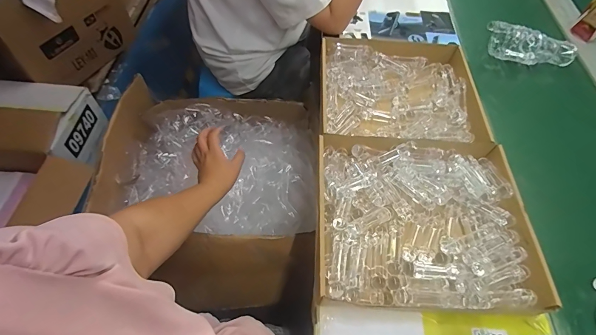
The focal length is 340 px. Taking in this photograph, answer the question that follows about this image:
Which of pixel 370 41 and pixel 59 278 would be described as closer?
pixel 59 278

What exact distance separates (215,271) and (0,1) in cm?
126.2

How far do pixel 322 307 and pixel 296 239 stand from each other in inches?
7.28

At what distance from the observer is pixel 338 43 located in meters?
0.719

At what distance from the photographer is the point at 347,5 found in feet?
2.462

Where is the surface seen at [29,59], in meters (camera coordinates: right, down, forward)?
(-1.027, -0.412, 1.287)

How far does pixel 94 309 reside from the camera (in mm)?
205

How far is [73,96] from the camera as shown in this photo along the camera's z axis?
1.286 meters

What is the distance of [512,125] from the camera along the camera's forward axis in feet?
2.979

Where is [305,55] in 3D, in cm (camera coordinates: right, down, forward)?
(2.0, -31.8, 95.8)

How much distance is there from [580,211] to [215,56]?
3.191 ft

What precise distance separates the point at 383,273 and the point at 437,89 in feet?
1.367

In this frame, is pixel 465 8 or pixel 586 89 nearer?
pixel 586 89

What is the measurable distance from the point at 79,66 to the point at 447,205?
5.153 feet

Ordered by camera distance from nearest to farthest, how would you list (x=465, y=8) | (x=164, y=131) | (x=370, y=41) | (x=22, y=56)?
(x=370, y=41)
(x=164, y=131)
(x=465, y=8)
(x=22, y=56)

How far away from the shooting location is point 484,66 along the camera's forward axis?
814 millimetres

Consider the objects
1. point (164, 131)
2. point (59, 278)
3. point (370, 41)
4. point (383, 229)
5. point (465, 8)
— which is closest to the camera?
point (59, 278)

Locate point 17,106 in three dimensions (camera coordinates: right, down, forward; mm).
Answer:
(-1009, -221, 1211)

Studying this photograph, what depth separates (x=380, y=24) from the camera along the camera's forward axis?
0.847 m

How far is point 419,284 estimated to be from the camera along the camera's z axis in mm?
485

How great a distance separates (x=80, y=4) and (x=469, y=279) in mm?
1628

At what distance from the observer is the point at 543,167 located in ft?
2.814
